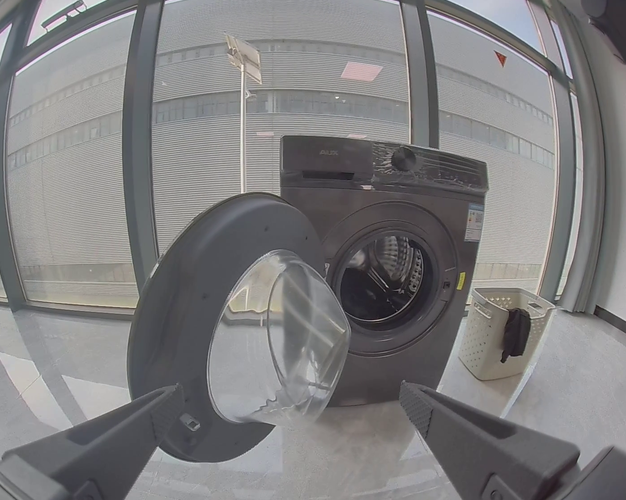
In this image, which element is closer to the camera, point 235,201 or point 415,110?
point 235,201

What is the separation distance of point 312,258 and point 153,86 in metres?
1.359

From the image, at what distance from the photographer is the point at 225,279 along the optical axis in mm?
253

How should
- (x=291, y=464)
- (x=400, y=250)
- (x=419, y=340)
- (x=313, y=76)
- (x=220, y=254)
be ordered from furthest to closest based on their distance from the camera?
1. (x=313, y=76)
2. (x=400, y=250)
3. (x=419, y=340)
4. (x=291, y=464)
5. (x=220, y=254)

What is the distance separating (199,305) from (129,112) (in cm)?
124.2

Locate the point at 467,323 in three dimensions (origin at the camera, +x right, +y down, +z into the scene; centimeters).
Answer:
(73.0, 32.6, 95.7)

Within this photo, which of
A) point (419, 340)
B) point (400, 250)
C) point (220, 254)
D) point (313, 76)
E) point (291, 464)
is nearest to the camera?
point (220, 254)

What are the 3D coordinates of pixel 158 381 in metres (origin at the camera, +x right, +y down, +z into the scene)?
(-0.155, 0.133, 0.182)

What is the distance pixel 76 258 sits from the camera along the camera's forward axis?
1.036 m

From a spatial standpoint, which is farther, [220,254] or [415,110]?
[415,110]

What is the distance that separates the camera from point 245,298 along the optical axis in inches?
11.18

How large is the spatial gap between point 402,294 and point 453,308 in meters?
0.192

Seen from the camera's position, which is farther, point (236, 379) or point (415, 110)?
point (415, 110)

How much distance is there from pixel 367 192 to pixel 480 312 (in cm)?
78.0

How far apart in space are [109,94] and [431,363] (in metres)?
1.971

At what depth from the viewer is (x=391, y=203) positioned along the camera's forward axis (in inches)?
22.81

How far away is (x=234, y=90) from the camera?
1036 millimetres

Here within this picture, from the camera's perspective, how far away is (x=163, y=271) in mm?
199

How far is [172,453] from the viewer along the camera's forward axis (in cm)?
18.8

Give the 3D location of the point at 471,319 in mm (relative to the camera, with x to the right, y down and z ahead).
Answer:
(730, 298, 927)

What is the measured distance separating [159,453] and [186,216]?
108.9 cm

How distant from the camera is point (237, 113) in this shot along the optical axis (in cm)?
106.6

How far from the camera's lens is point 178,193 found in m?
1.115
